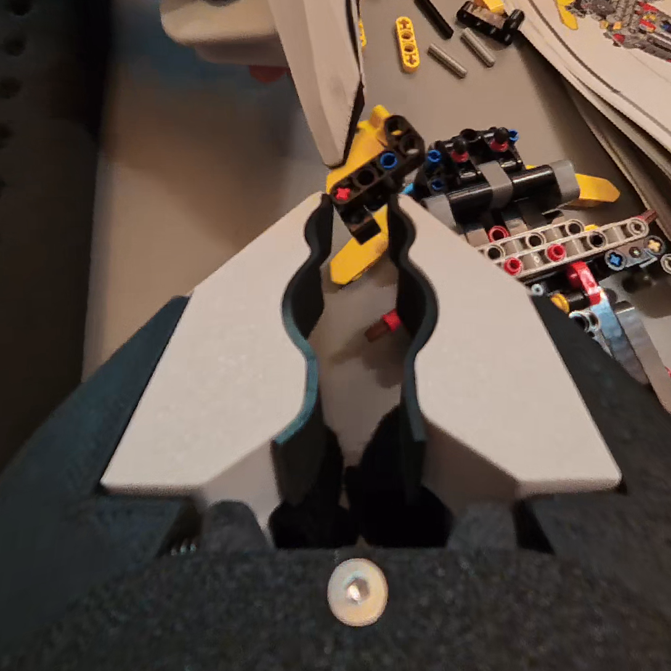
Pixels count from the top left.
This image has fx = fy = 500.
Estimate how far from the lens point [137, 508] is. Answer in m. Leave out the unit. 0.067
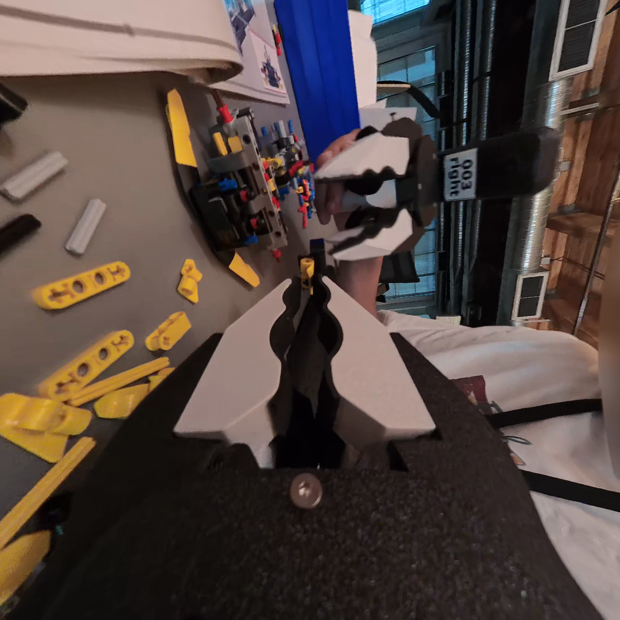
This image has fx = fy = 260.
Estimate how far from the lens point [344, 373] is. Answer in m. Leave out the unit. 0.079
